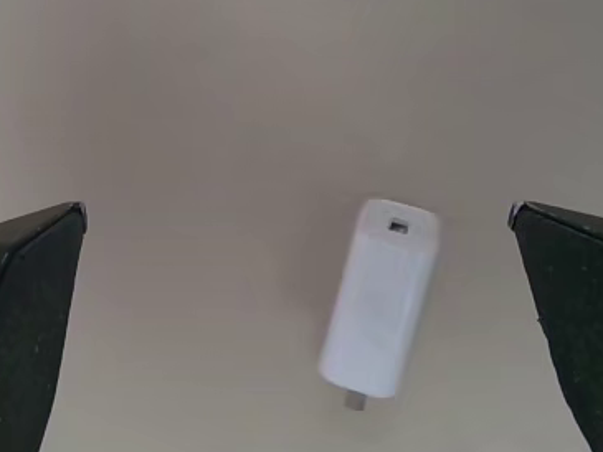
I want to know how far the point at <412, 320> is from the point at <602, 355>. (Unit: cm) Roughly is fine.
9 centimeters
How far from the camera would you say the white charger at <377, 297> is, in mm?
178 millimeters
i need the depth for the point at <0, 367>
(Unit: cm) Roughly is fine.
7 centimeters
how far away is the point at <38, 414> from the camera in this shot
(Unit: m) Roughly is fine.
0.08 meters
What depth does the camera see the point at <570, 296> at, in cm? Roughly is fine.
9 centimeters
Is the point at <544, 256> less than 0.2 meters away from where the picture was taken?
yes
